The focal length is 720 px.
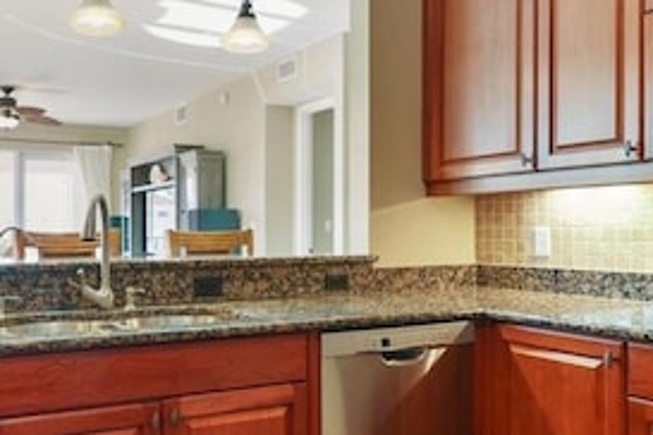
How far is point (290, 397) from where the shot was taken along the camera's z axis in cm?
203

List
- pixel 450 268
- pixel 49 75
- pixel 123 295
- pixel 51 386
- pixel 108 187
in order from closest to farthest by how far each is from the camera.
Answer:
pixel 51 386 → pixel 123 295 → pixel 450 268 → pixel 49 75 → pixel 108 187

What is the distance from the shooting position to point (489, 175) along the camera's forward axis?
2.75 m

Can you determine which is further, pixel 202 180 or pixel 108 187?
pixel 108 187

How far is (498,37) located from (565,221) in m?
0.72

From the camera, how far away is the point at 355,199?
295cm

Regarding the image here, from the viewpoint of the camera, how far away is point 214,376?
1.89m

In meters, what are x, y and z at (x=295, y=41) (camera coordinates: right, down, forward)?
(-0.28, -1.34, 5.71)

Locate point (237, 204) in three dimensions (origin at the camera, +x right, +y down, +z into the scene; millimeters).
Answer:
(-865, -114, 6761)

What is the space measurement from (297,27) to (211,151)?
6.67 feet

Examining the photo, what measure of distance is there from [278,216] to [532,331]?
421cm

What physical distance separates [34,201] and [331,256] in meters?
7.19

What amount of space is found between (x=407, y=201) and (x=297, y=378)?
1.12 metres

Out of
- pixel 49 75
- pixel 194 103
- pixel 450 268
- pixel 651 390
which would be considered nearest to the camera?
pixel 651 390

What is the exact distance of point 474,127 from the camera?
2804 millimetres

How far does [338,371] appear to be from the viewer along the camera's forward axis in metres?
2.11

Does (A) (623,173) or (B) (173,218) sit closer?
(A) (623,173)

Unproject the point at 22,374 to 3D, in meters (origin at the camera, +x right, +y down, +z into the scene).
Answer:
(-0.72, 0.37, 1.59)

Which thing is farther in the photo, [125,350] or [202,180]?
[202,180]

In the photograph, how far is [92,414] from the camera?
1688 mm

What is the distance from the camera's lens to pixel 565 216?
2.88m

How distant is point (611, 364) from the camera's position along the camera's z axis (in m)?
2.06

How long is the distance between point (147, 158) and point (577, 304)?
6.57 meters
